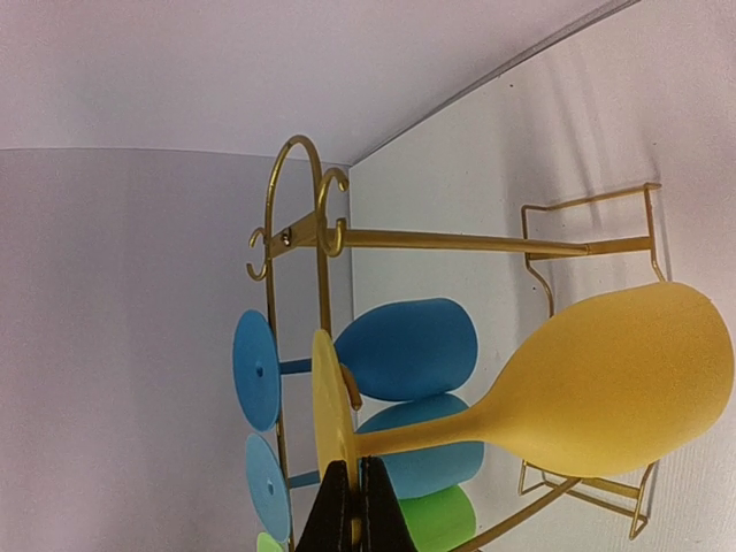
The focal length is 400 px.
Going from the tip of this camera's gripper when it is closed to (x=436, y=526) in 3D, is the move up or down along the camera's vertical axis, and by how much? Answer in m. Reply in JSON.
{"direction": "down", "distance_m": 0.151}

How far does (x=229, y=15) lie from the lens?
36.4 centimetres

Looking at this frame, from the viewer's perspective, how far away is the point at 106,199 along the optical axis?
657mm

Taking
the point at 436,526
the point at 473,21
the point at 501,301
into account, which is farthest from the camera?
the point at 501,301

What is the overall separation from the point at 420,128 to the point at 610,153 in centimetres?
36.3

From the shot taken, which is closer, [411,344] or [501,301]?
[411,344]

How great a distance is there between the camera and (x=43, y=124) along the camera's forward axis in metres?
0.506

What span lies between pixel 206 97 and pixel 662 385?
63.7 centimetres

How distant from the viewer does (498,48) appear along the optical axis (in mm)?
445

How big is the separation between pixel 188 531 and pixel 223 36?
2.937ft

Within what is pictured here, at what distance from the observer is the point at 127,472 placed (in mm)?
627

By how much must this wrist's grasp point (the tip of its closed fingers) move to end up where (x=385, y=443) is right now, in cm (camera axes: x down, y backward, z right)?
(-0.3, -1.7, 0.8)

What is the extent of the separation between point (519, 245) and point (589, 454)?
0.198 meters

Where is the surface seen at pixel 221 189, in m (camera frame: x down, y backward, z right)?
(-0.180, -0.767, -0.286)

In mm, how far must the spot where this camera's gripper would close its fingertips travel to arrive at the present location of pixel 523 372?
70

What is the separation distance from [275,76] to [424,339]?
0.435m

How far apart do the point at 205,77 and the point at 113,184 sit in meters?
0.339

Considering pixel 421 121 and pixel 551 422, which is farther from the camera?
pixel 421 121

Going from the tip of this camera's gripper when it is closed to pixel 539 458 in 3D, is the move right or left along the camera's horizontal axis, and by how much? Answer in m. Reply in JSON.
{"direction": "right", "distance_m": 0.063}

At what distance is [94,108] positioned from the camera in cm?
50.3

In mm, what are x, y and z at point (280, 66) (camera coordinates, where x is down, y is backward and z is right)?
(-288, -482, -110)

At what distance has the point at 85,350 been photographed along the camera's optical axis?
61.9 centimetres

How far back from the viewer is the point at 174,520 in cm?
65.4

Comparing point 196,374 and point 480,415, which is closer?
point 480,415

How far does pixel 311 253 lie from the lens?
848 millimetres

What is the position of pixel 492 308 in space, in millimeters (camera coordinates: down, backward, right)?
(43, -511, 178)

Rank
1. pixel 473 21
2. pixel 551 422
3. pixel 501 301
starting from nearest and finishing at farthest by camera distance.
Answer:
pixel 551 422, pixel 473 21, pixel 501 301
